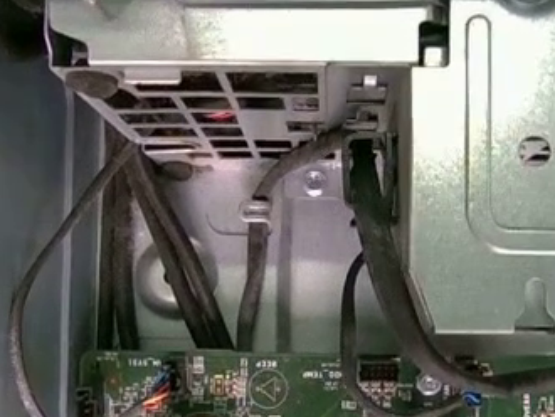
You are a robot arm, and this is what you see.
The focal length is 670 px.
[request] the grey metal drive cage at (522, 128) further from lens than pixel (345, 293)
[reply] Nope.
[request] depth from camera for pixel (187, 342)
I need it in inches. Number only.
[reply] 8.9
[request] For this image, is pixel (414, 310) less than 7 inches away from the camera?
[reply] Yep.
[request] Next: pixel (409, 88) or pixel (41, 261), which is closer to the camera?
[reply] pixel (409, 88)
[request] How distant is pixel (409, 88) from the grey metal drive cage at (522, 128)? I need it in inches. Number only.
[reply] 0.9
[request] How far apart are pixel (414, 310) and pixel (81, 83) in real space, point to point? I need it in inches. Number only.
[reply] 3.3
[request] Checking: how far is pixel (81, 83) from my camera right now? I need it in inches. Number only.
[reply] 5.7
